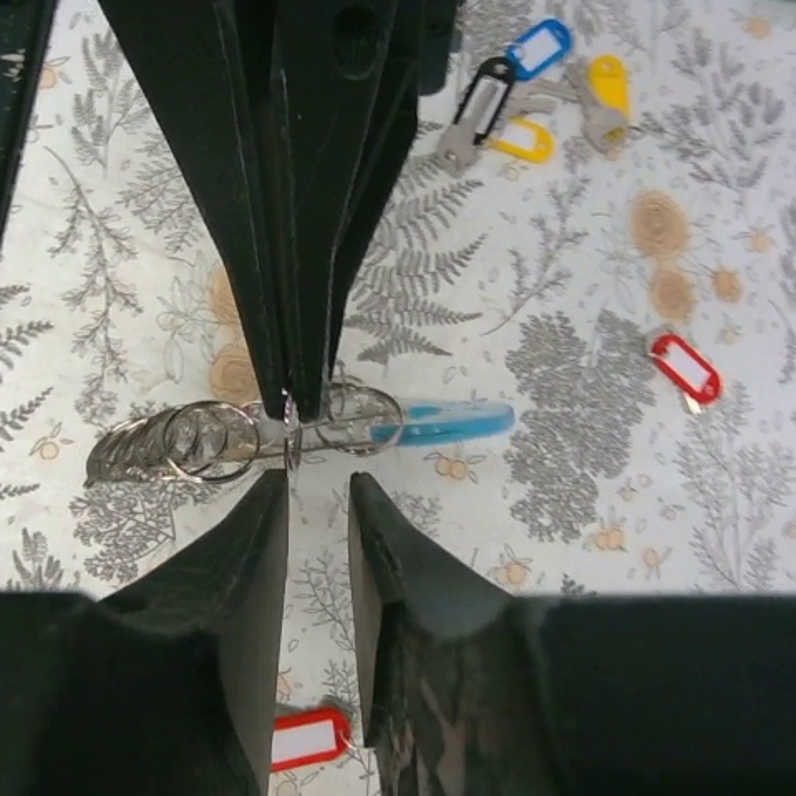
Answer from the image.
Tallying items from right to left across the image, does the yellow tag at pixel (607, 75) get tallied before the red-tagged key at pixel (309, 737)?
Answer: Yes.
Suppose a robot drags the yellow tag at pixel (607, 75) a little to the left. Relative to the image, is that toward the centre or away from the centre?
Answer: Toward the centre.
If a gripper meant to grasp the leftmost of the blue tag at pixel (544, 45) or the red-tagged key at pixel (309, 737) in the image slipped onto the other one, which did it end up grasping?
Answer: The blue tag.
